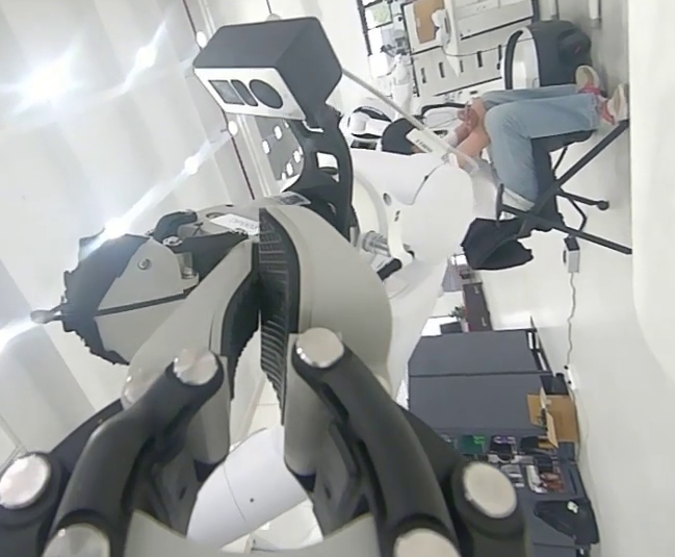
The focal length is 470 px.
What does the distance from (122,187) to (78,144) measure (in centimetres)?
64.4

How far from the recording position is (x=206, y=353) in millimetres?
83

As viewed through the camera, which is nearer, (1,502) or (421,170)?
(1,502)

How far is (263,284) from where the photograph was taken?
0.362 feet

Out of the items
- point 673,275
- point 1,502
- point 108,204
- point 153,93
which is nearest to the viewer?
point 1,502

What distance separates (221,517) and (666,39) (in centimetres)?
59.6

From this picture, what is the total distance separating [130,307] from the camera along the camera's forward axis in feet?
0.650

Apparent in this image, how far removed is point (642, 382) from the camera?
2751 millimetres

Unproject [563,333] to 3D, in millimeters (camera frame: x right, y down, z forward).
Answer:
(1760, 411, 4215)

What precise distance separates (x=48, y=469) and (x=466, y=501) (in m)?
0.064

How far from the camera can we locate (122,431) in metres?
0.072

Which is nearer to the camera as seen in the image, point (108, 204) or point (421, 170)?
point (421, 170)

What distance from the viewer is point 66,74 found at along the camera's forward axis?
4207mm

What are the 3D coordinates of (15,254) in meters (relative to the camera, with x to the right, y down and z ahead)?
(-2.866, -0.208, 3.635)

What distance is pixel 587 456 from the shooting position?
14.441 ft

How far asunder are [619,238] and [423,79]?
146.6 cm

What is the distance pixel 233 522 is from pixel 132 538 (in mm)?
549

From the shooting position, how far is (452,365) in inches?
201.38

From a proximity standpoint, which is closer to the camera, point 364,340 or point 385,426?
point 385,426

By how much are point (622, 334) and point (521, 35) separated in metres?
1.759

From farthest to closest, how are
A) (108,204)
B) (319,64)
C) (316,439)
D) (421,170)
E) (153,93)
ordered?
1. (153,93)
2. (108,204)
3. (421,170)
4. (319,64)
5. (316,439)

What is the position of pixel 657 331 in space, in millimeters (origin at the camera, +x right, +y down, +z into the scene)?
(269, 41, 467)

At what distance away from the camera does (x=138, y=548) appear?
0.203ft
